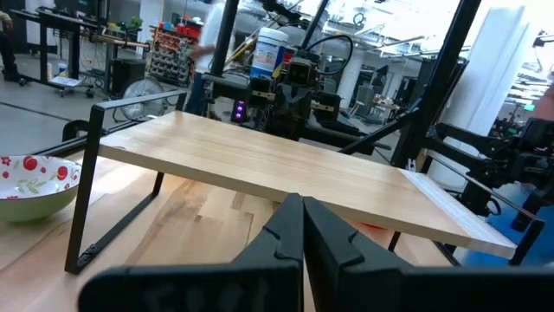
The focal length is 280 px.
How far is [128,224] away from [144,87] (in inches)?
130.75

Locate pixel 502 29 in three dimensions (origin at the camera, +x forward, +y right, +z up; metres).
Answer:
(2.629, 2.113, 1.227)

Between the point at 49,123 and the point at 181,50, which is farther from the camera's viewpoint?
the point at 181,50

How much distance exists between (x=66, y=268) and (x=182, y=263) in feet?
0.368

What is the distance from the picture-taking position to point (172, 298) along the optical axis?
0.036 m

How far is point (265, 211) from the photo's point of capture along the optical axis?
0.498 meters

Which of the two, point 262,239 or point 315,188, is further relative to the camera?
point 315,188

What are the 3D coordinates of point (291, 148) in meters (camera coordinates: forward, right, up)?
(0.389, 0.016, 0.014)

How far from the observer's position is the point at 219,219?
17.24 inches

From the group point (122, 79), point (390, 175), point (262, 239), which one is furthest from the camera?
point (122, 79)

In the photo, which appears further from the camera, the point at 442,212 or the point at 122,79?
the point at 122,79

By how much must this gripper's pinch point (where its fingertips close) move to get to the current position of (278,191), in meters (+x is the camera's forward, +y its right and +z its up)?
(0.141, -0.011, -0.010)

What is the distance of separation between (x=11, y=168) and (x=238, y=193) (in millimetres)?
325

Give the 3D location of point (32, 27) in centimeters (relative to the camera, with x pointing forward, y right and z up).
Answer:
(311.1, -276.5, 146.8)

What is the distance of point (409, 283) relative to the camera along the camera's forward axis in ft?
0.120

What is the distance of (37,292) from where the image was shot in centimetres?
24.0

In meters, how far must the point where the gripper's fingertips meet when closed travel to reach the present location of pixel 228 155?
0.203

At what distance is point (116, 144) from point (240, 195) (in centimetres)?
30.1

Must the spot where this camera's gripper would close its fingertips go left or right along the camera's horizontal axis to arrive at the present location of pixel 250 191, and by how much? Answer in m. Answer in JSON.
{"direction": "left", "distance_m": 0.036}

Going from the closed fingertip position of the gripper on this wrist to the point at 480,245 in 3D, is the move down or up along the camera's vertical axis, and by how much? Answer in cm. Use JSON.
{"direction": "down", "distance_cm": 6.4}

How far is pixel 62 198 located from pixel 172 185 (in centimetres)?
18.4

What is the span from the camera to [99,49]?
3.360 metres

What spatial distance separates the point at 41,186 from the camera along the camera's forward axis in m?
0.354

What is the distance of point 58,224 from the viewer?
327mm

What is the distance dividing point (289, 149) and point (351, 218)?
154mm

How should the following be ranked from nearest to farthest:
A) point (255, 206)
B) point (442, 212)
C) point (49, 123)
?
point (442, 212) → point (255, 206) → point (49, 123)

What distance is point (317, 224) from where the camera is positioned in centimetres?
8.0
